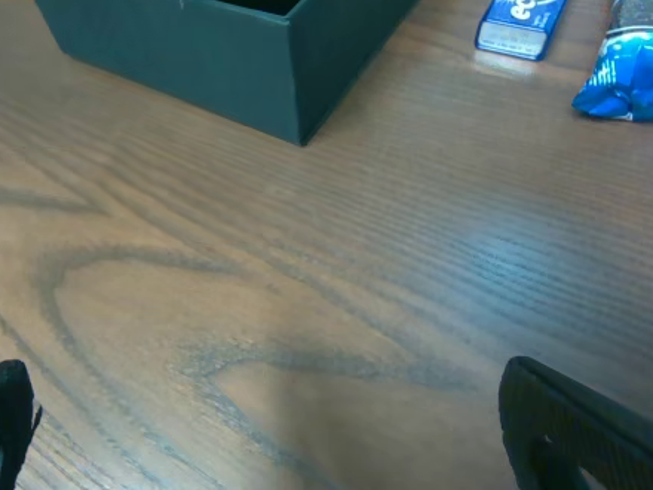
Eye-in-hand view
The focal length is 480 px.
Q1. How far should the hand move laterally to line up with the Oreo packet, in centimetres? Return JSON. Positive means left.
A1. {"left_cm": -18.2}

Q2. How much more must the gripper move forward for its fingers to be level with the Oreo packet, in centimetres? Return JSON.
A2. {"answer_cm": 15.8}

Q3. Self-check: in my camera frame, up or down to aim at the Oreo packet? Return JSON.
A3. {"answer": "up"}

